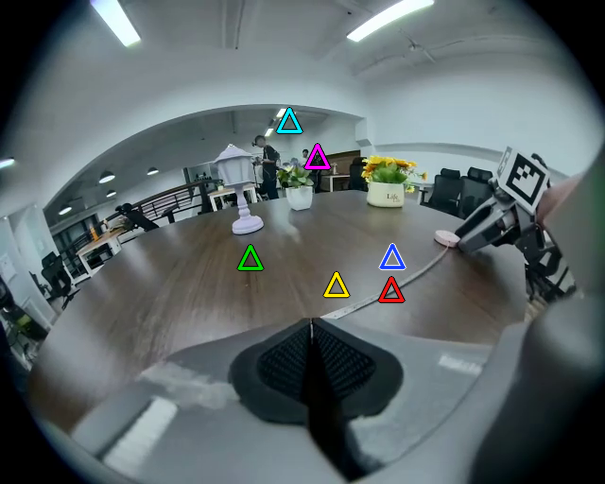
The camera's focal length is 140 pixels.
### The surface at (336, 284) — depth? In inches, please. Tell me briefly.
Close to 6.0 inches.

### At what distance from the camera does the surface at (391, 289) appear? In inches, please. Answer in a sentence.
That's 5.3 inches.

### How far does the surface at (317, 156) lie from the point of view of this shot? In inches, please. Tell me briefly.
138.9 inches.

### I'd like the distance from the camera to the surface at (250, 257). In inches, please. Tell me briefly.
8.5 inches from the camera.

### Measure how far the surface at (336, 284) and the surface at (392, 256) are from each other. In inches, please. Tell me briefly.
4.0 inches or so.

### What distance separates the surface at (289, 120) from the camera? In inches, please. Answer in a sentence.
It's roughly 162.5 inches from the lens.

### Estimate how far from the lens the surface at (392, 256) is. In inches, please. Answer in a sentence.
The surface at (392, 256) sits about 7.4 inches away.

